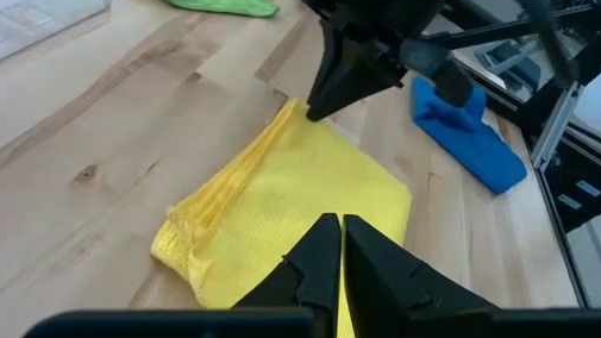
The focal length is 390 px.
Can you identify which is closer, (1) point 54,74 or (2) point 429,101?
(1) point 54,74

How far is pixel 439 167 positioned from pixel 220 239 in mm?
260

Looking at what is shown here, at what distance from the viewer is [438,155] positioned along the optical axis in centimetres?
41.8

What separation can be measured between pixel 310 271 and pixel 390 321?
0.053ft

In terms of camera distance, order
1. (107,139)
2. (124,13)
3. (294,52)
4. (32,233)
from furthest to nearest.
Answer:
(294,52)
(124,13)
(107,139)
(32,233)

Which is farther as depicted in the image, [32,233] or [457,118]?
[457,118]

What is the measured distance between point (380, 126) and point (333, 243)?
33.4 cm

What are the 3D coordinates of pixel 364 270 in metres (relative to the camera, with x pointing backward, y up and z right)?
(-0.077, -0.020, 0.013)

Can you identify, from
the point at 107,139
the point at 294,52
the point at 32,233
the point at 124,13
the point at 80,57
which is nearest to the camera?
the point at 32,233

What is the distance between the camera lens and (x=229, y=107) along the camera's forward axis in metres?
0.319

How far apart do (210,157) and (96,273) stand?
0.354 ft

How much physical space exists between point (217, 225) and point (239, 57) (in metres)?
0.198

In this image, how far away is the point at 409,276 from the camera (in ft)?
0.223

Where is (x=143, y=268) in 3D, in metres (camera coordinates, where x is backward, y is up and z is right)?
(-0.202, -0.052, -0.082)

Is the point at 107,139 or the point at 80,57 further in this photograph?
the point at 80,57

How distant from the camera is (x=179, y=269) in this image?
209 mm

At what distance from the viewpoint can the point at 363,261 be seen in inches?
3.08

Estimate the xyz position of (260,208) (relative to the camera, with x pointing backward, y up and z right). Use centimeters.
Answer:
(-26.0, -2.7, -2.7)

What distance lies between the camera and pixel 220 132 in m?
0.295

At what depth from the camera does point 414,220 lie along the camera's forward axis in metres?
0.323

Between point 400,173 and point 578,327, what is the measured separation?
33.6cm

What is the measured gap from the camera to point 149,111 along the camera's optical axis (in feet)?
0.913

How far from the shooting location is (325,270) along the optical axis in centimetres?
7.1
